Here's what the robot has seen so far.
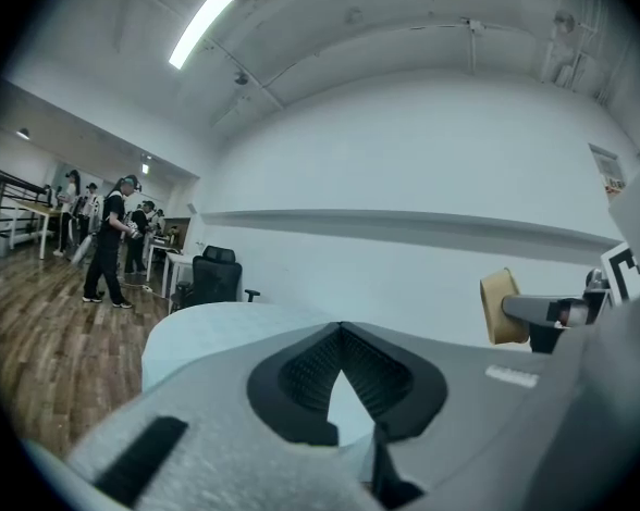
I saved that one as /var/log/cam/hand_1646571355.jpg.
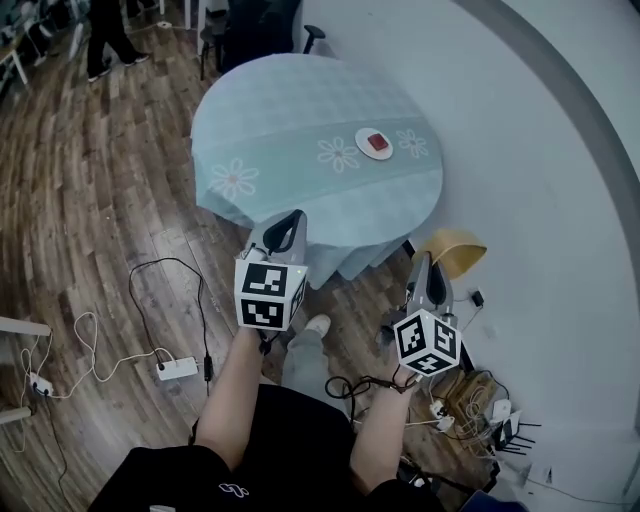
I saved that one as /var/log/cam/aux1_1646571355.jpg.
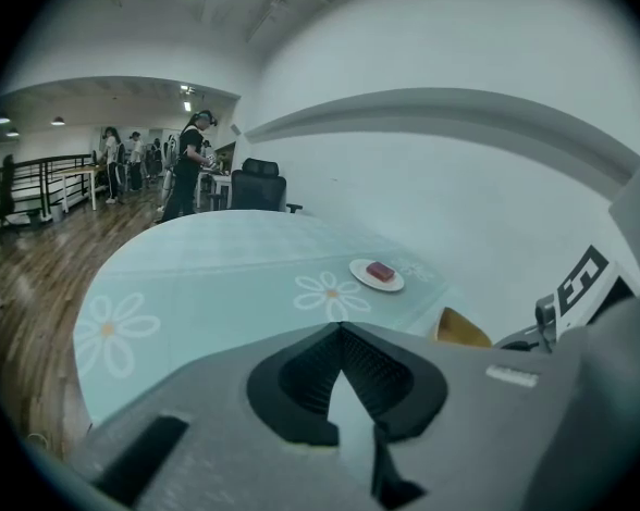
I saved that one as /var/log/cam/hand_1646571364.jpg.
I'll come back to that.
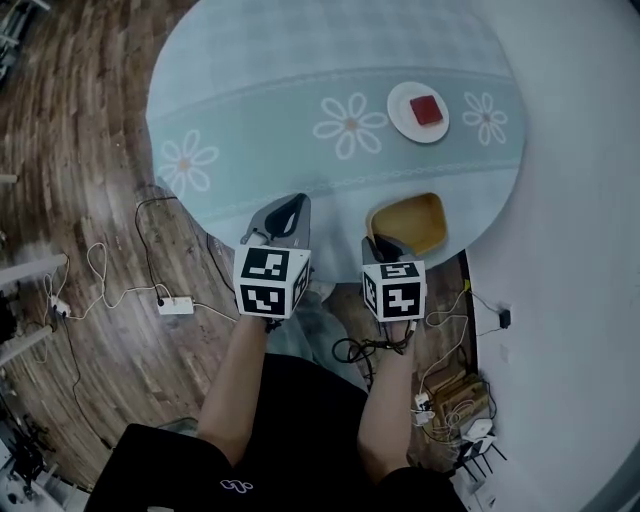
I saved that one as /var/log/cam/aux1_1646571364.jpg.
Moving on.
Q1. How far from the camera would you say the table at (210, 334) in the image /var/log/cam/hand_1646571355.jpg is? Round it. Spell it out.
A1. fifty-four centimetres

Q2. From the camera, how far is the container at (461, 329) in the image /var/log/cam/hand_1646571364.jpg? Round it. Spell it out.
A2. twenty-three centimetres

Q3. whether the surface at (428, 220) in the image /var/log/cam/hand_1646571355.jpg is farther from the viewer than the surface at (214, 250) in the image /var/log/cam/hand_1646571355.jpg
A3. no

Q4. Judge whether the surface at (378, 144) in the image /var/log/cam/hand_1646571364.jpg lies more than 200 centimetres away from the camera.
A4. no

